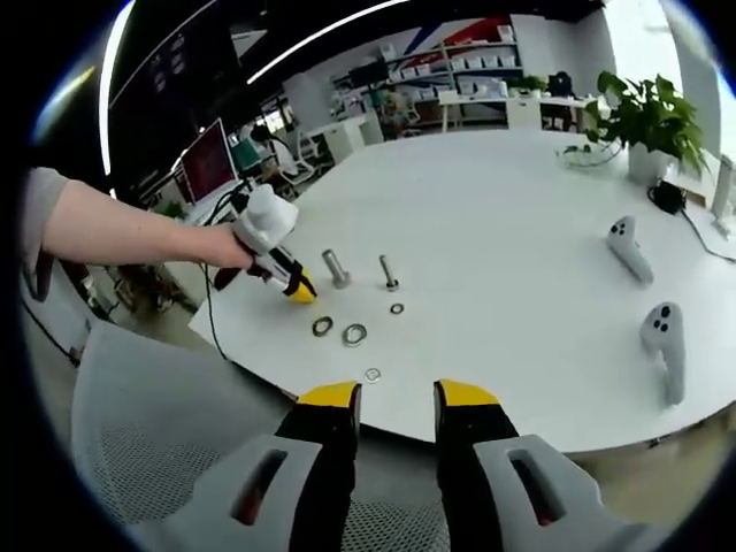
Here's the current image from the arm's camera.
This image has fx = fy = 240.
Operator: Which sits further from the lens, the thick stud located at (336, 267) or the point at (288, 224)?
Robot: The thick stud located at (336, 267)
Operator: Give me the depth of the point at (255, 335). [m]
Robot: 0.383 meters
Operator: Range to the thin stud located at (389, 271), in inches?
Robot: 13.8 inches
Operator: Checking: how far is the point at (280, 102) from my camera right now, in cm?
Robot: 400.3 centimeters
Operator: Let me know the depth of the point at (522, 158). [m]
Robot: 0.601 meters
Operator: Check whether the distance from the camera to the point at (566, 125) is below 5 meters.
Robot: Yes
